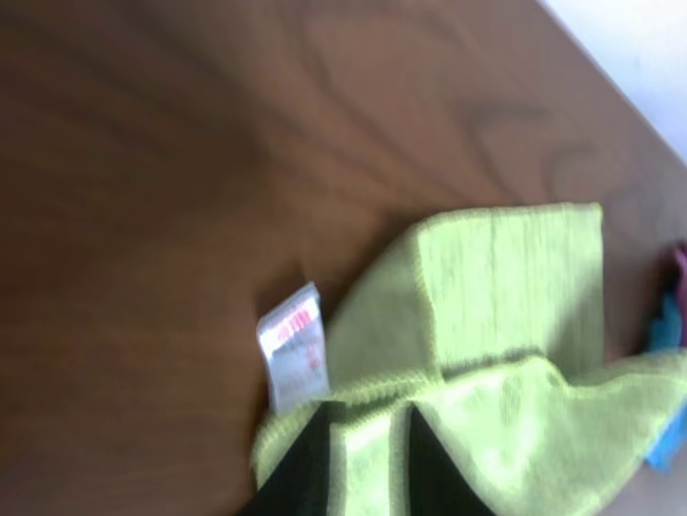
Is it true that advancing the gripper 13 cm would make its fingertips undershoot the white tag? Yes or no?
no
State whether the gripper appears to the left or right of the white tag in the photo.
right
With the cloth at pixel 467,324 as the goal, is the required motion of the white tag to the left or to the right in the image?
right
